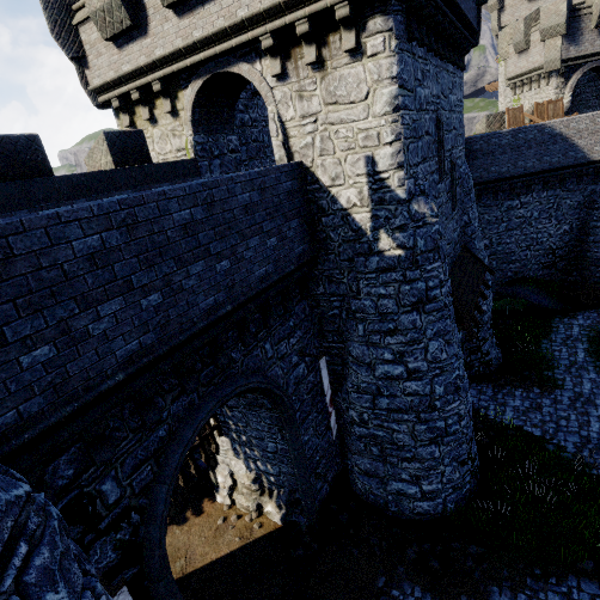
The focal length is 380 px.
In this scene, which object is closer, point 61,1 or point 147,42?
point 147,42

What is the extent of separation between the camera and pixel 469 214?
671 inches

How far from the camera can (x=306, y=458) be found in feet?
39.5

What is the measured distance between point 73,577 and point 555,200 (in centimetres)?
2839

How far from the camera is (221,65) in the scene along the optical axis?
10565mm

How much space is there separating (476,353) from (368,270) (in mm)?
10493

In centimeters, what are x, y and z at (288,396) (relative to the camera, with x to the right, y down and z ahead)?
(-33, 282, 1105)

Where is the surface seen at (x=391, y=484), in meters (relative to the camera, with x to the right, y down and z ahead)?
(2.95, 5.97, 12.17)

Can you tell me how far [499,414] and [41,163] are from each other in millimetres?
17534

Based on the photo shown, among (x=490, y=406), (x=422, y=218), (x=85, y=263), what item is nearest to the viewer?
(x=85, y=263)

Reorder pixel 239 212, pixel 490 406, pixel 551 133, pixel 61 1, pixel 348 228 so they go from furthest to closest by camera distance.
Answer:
pixel 551 133 → pixel 490 406 → pixel 61 1 → pixel 348 228 → pixel 239 212

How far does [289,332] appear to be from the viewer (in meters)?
11.0

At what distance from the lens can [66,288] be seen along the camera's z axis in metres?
5.17

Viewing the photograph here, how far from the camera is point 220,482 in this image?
13.9m

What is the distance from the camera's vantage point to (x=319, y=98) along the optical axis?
9.73 meters

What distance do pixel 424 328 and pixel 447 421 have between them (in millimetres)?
2937

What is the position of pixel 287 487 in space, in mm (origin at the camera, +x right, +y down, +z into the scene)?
(-414, 6196, 12422)

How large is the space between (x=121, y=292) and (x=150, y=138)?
9001mm

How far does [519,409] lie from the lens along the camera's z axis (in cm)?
1572

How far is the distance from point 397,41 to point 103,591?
10.6m

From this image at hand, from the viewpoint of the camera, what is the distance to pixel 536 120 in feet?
82.4

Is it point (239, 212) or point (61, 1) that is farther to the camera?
point (61, 1)

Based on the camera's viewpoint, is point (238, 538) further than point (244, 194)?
Yes
